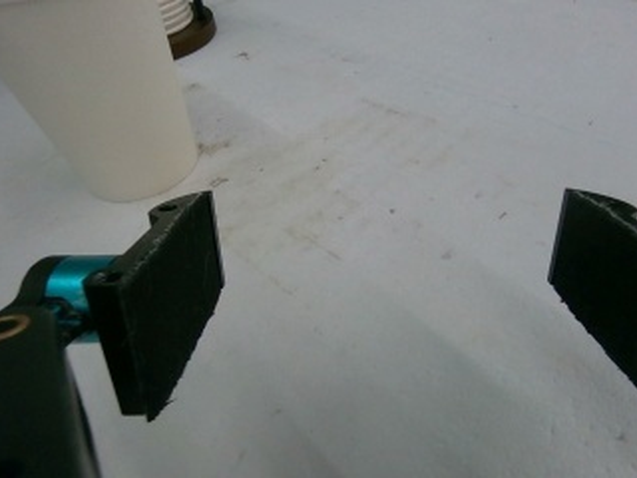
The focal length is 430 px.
Give the pixel coordinates of any cup. Write "skip" for anything that's not in the picture.
(80, 90)
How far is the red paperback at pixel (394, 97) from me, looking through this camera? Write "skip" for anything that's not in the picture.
skip
Can you tell how far the point at (399, 182) is from the camera?
Around 0.190 metres.
